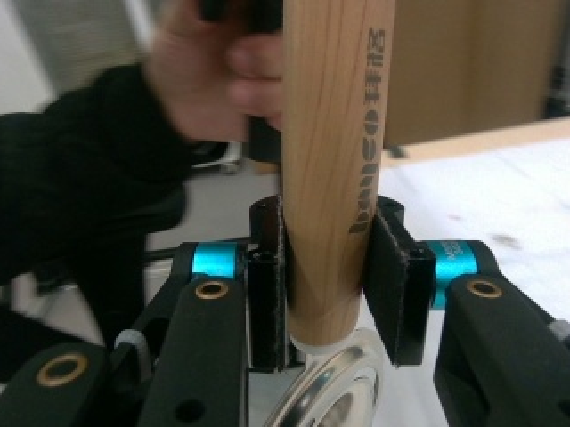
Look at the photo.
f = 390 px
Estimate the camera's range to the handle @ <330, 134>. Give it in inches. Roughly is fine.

3

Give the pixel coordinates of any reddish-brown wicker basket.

reddish-brown wicker basket not found

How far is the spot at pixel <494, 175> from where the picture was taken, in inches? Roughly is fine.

17

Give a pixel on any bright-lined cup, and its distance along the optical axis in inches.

bright-lined cup not visible

